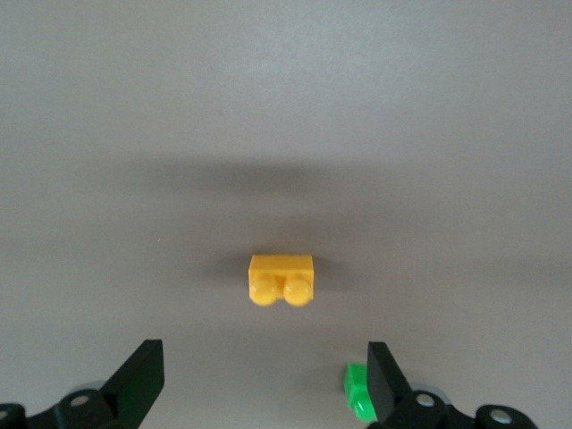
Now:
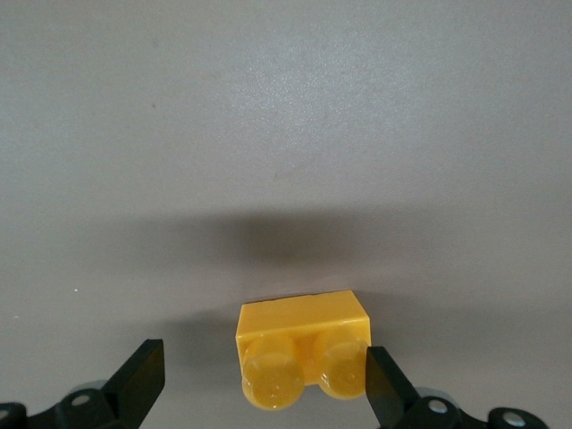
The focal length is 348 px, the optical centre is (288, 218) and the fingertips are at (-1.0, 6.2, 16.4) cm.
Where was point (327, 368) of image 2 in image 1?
[289, 291]
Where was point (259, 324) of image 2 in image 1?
[261, 266]
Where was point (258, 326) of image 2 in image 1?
[260, 267]
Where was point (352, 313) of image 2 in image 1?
[306, 267]
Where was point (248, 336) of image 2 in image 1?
[254, 271]
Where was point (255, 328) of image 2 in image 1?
[258, 268]
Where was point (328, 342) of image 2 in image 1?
[291, 279]
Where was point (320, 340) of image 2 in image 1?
[288, 278]
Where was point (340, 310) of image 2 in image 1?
[301, 265]
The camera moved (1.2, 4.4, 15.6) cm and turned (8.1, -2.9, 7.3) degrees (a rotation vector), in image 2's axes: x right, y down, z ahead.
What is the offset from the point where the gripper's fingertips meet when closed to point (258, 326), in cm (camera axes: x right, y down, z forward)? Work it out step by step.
Match in image 1: (260, 267)
Lens distortion: small
With the camera's turn undone = (260, 267) rotated by (-8.1, 2.9, -7.3) degrees = (287, 320)
Parallax in x = 287 - 258 = 29 px
Pixels from centre = 287 - 288 = -1 px
Depth = (focal length * move right - pixels from centre * move ahead) / parallax = (348 * 1.2 - (-1) * 15.6) / 29 = (417.6 - (-15.6)) / 29 = 433.2 / 29 = 14.9 cm
Right of the camera = (x - centre x) * depth / focal length = (258 - 288) * 14.9 / 348 = -1.3 cm
Down from the camera = (y - centre y) * depth / focal length = (326 - 218) * 14.9 / 348 = 4.6 cm
Offset = (right, down, depth) - fingertips = (-1.3, 4.6, 14.9) - (-1.0, 6.2, 16.4) = (-0.3, -1.6, -1.5) cm
If I closed now, would that point be between the fingertips? maybe
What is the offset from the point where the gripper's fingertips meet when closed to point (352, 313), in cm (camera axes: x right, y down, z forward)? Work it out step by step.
Match in image 1: (306, 267)
Lens distortion: small
With the camera's turn undone = (306, 267) rotated by (-8.1, 2.9, -7.3) degrees = (334, 315)
Parallax in x = 334 - 352 = -18 px
Pixels from centre = 334 - 288 = 46 px
Depth = (focal length * move right - pixels from centre * move ahead) / parallax = (348 * 1.2 - 46 * 15.6) / (-18) = (417.6 - 717.6) / (-18) = -300 / (-18) = 16.7 cm
Right of the camera = (x - centre x) * depth / focal length = (352 - 288) * 16.7 / 348 = 3.1 cm
Down from the camera = (y - centre y) * depth / focal length = (313 - 218) * 16.7 / 348 = 4.6 cm
Offset = (right, down, depth) - fingertips = (3.1, 4.6, 16.7) - (-1.0, 6.2, 16.4) = (4.1, -1.6, 0.3) cm
If I closed now, would that point be between the fingertips? maybe
